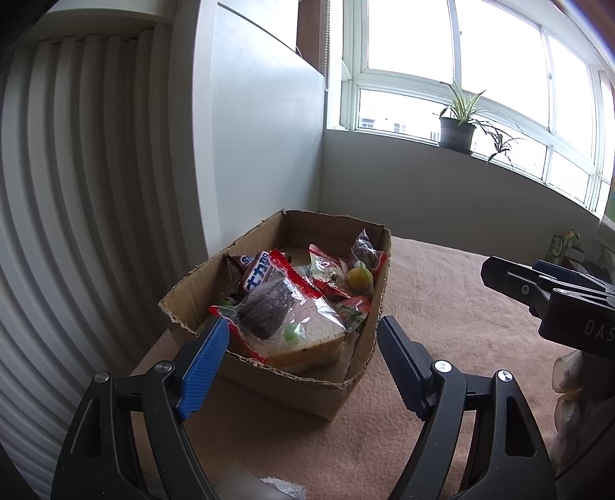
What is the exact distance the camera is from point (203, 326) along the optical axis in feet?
0.710

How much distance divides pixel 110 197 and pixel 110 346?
0.744 feet

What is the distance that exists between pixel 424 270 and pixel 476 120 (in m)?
0.637

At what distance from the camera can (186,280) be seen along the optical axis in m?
0.197

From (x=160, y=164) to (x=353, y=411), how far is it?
0.331 meters

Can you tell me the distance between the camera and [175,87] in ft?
0.593

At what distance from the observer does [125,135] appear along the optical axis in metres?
0.221

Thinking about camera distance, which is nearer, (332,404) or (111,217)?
(332,404)

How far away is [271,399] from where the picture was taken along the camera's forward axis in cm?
16.1

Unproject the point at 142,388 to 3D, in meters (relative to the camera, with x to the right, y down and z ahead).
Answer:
(-0.053, 0.044, 0.056)

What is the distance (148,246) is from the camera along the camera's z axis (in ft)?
1.039

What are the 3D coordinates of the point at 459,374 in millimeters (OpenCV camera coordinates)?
(55, 41, 62)

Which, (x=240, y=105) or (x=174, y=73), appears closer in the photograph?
(x=174, y=73)

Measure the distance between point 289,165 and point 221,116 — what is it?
284 millimetres

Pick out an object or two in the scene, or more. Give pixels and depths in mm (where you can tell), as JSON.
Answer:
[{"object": "dark bun", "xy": [269, 312], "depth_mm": 156}, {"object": "white ribbed cabinet", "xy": [58, 192]}, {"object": "sandwich pack", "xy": [308, 346], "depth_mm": 168}, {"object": "shallow cardboard box", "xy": [246, 369], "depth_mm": 136}, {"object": "dark bar wrapper", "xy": [256, 273], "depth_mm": 209}]

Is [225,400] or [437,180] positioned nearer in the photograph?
[225,400]

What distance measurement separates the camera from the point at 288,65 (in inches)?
15.13

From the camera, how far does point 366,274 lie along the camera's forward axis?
253 mm
